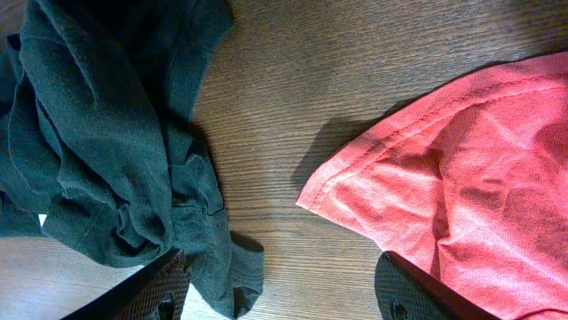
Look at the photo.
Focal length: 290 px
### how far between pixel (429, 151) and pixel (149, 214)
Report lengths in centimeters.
16.3 cm

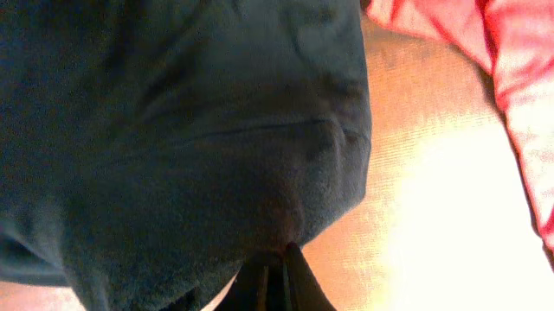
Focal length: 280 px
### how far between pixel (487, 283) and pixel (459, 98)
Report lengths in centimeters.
15.8 cm

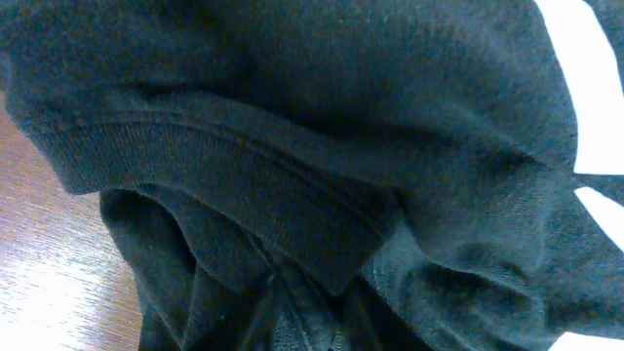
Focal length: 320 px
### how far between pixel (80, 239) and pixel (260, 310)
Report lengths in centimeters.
16.3 cm

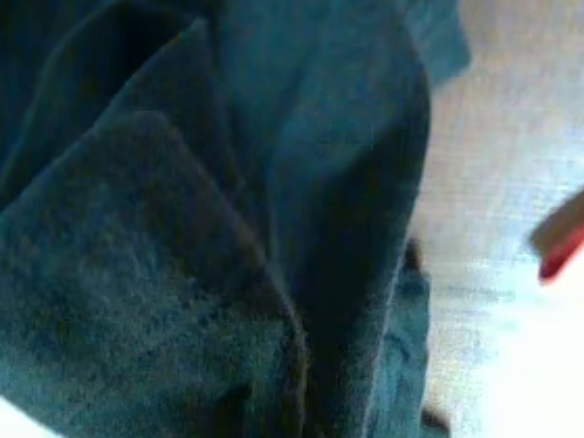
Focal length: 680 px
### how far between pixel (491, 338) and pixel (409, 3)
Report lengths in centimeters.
12.8 cm

